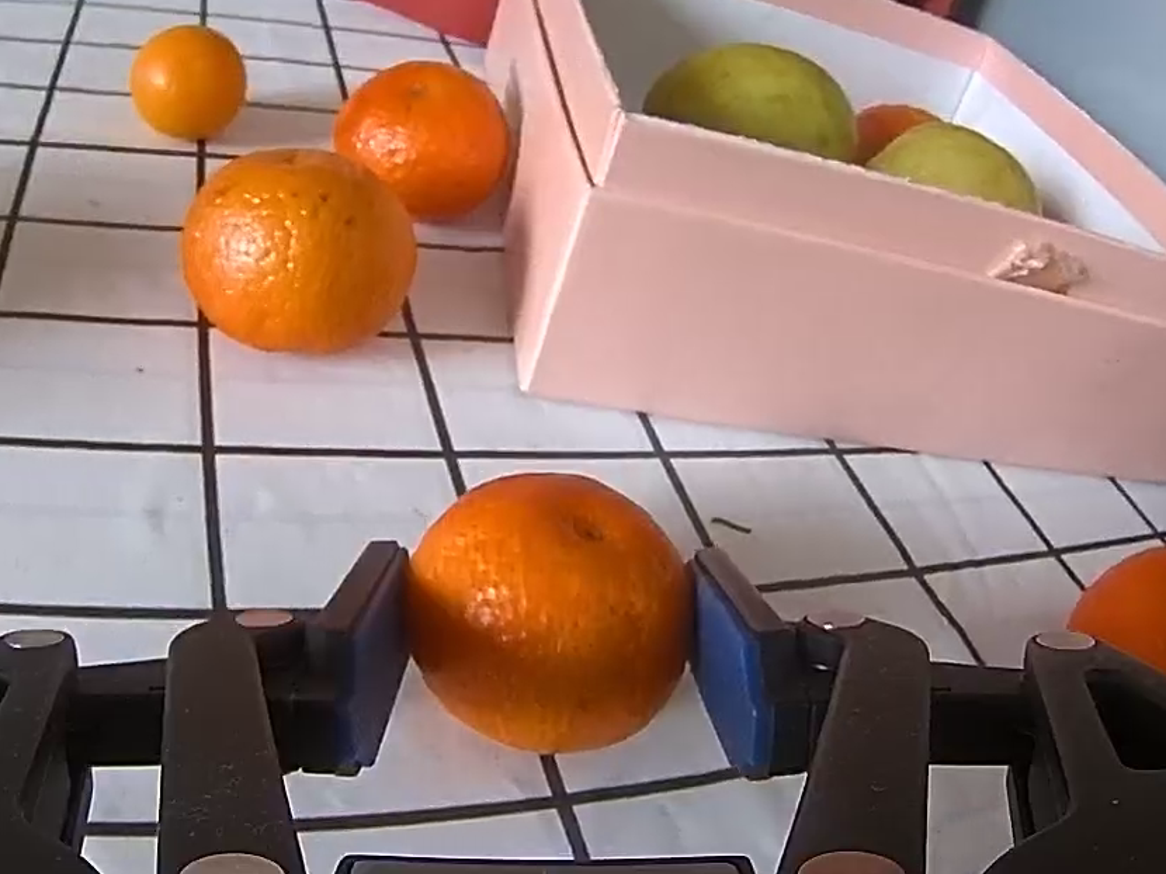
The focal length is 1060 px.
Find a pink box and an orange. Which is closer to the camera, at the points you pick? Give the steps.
Pink box: pixel (689, 271), depth ~ 21.3 cm
Orange: pixel (548, 607), depth ~ 13.0 cm
Compare the depths: 13.0 < 21.3
Answer: orange
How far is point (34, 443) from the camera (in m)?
0.18
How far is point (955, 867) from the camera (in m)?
0.15
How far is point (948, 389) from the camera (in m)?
0.24
